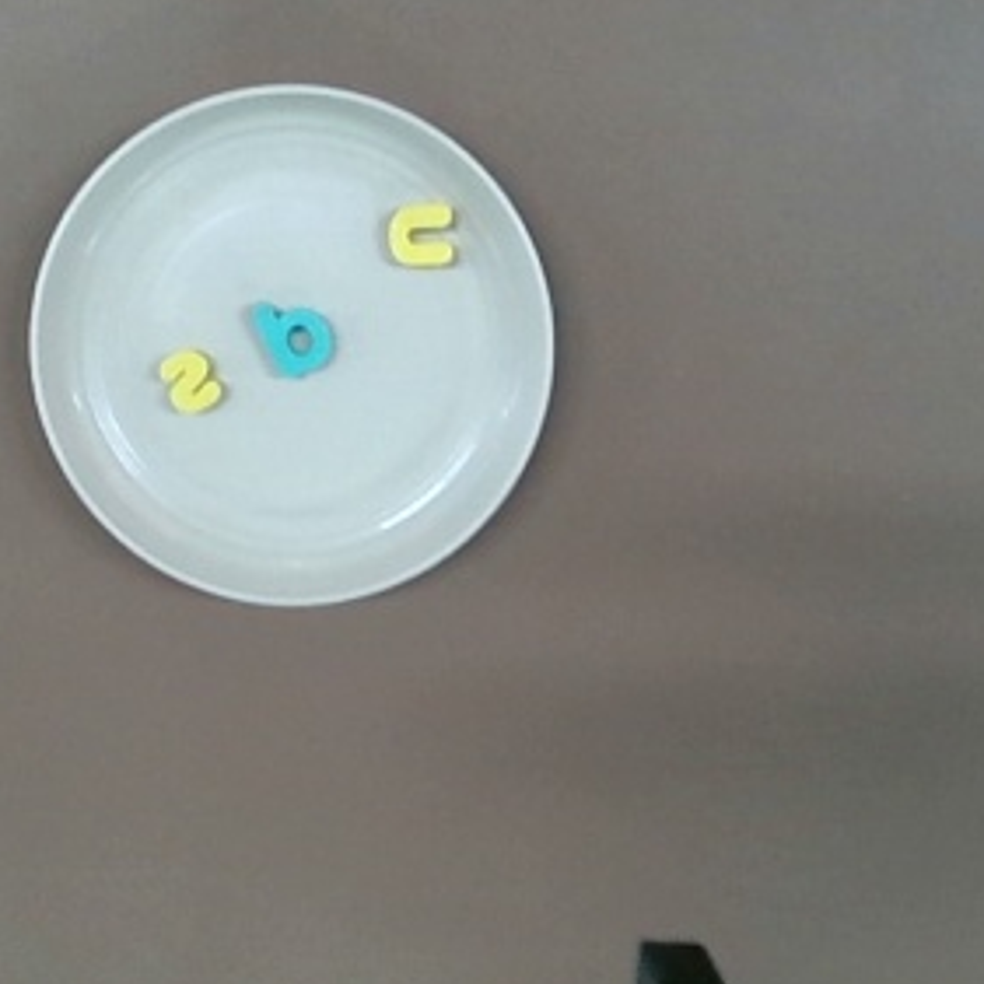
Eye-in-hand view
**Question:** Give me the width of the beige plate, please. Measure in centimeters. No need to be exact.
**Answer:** 20 centimetres.

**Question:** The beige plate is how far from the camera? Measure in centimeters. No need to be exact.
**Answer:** 54 centimetres.

